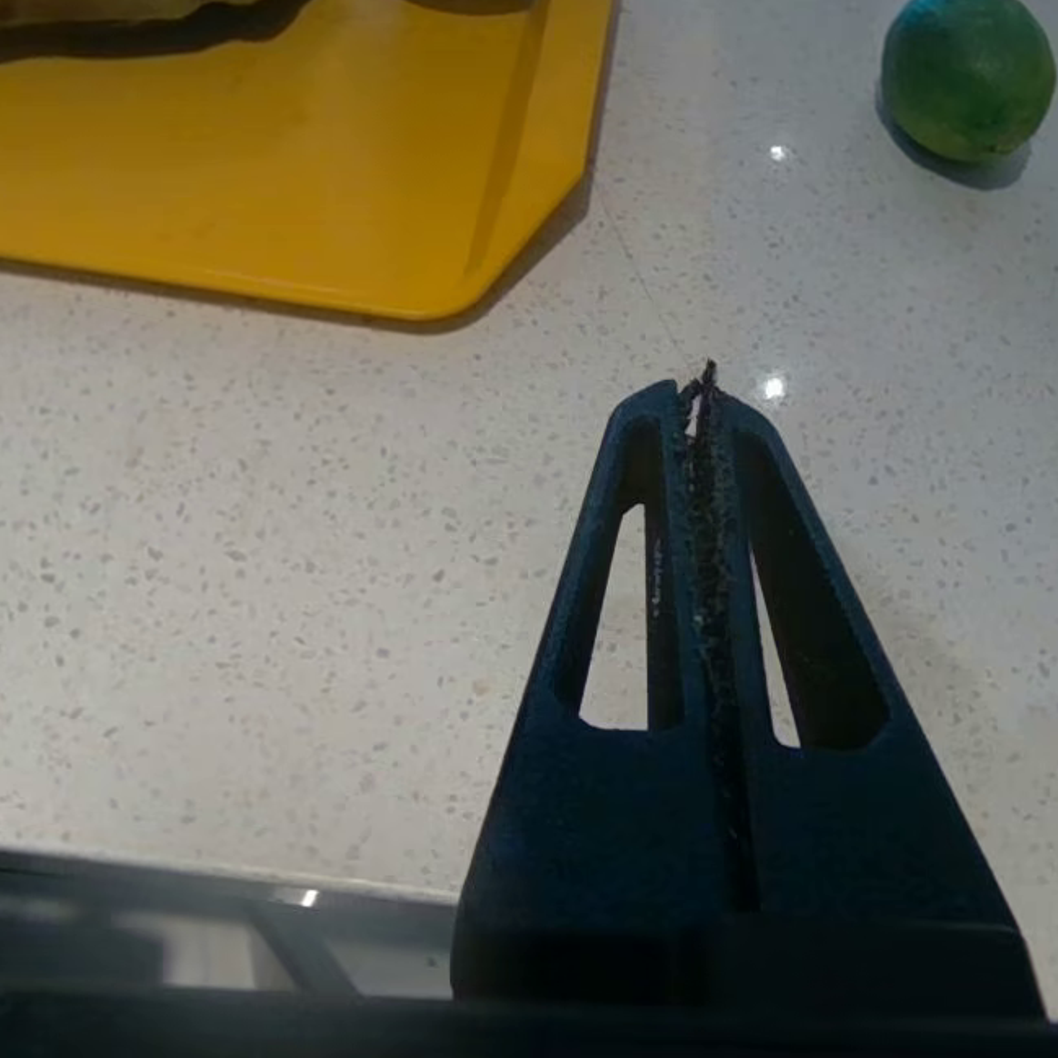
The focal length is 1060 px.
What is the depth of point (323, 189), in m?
0.411
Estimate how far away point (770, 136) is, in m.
0.446
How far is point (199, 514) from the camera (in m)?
0.334
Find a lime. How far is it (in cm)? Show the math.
Location: (967, 82)
Opposite edges: (881, 60), (1054, 87)
Size in pixels = √((1054 − 881)² + (87 − 60)²) = 175 px
Physical size ≈ 6.9 cm
Depth = focal length × physical size ÷ size in pixels = 1060 × 6.9 ÷ 175 = 41.8 cm
